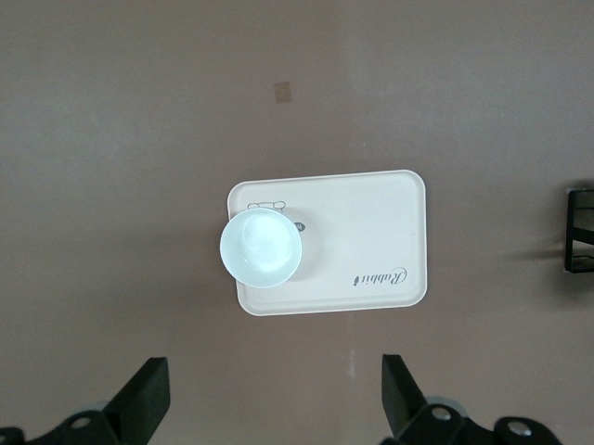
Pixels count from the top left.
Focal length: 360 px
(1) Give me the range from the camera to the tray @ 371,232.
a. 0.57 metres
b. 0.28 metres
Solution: a
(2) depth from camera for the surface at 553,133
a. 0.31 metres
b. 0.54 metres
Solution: b
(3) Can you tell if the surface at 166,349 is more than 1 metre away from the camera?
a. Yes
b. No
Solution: b
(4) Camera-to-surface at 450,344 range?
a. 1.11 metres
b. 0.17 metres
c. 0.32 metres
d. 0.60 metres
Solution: d
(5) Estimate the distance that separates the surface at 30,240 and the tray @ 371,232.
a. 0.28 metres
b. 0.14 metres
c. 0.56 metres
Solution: c
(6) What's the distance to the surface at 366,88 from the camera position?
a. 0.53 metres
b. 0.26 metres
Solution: a
